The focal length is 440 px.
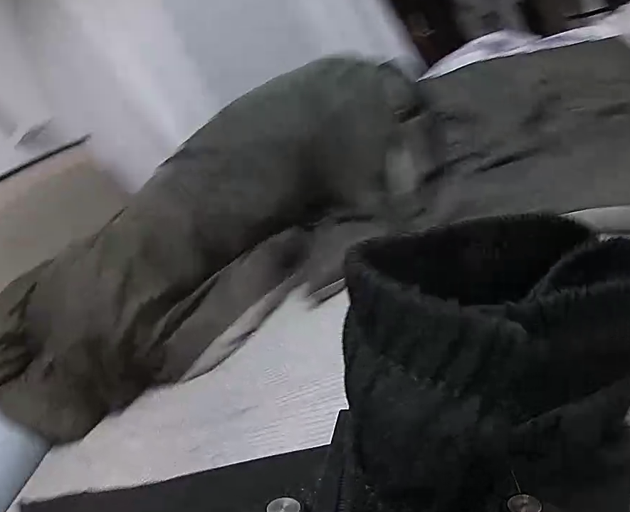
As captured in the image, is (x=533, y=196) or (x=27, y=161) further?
(x=27, y=161)

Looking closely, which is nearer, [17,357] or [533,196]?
[533,196]

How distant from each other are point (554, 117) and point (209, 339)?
2.096 ft

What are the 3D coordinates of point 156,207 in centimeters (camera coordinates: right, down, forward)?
(-26.4, -8.5, 69.7)

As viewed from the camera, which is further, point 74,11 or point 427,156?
point 74,11

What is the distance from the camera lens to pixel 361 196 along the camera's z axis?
2.072 ft

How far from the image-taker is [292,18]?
1.479 m

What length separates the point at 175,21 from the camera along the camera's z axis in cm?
162.1

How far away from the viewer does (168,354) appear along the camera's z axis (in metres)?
0.656

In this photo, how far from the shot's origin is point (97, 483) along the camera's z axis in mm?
519

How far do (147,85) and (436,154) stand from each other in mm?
1639

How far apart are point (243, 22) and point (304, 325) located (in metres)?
1.432

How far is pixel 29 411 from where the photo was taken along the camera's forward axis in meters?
0.702

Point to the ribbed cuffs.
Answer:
[493,340]

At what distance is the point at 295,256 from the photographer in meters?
0.737

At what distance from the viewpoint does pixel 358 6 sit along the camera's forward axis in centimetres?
141.2

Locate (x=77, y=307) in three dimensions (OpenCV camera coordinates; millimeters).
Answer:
(-402, 72, 655)

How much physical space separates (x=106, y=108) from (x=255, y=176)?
1.695 metres
